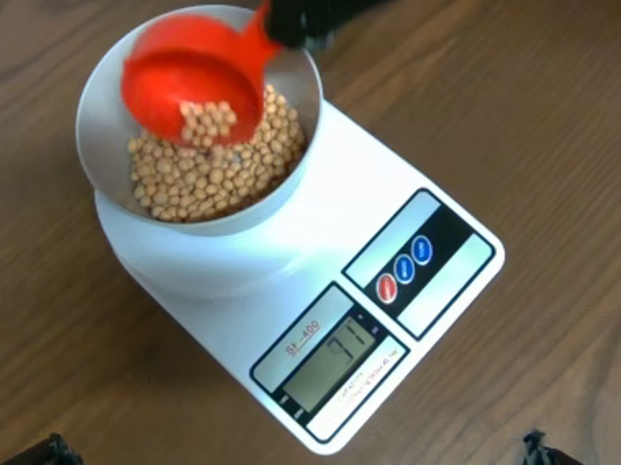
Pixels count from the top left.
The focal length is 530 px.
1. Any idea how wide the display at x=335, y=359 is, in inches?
Close to 0.8 inches.
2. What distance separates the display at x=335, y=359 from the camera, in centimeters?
Approximately 28.0 centimeters.
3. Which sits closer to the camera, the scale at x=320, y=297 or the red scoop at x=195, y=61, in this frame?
The red scoop is closest.
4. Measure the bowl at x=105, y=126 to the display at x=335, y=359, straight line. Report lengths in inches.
About 6.6 inches, straight-line.
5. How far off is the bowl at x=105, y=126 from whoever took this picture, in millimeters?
268 millimeters from the camera.
